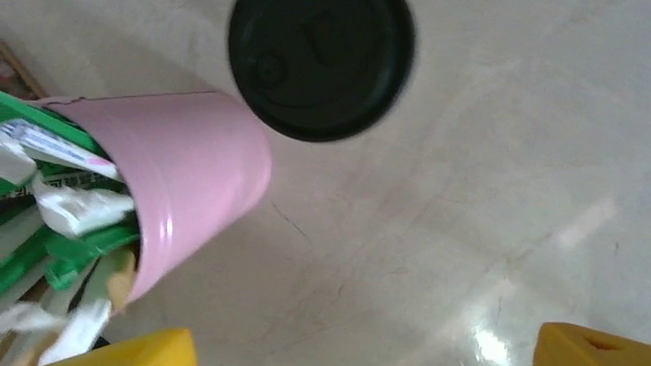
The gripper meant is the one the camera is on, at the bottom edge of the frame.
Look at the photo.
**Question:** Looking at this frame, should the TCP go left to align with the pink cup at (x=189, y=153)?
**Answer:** yes

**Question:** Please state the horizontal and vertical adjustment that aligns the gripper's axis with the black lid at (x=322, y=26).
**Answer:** Shift 1.7 cm to the left and 4.9 cm up.

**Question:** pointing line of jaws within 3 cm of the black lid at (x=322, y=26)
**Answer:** no

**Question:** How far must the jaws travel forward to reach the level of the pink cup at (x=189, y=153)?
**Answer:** The pink cup at (x=189, y=153): 14.7 cm.

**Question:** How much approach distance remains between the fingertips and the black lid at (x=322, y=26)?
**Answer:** 13.1 cm along the approach axis.

